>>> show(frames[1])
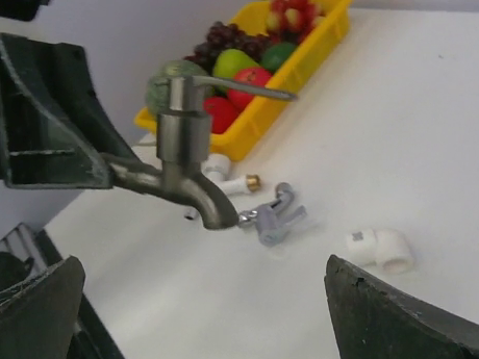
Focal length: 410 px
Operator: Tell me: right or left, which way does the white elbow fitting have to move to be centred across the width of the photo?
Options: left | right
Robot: left
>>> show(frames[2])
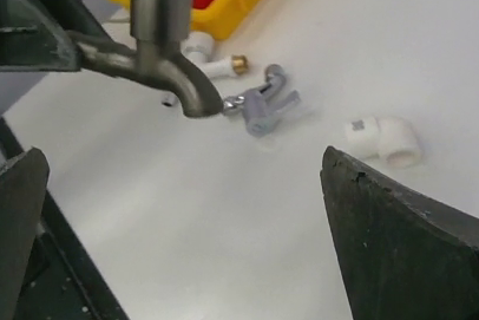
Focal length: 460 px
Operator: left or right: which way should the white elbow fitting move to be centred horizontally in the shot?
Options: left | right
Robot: left
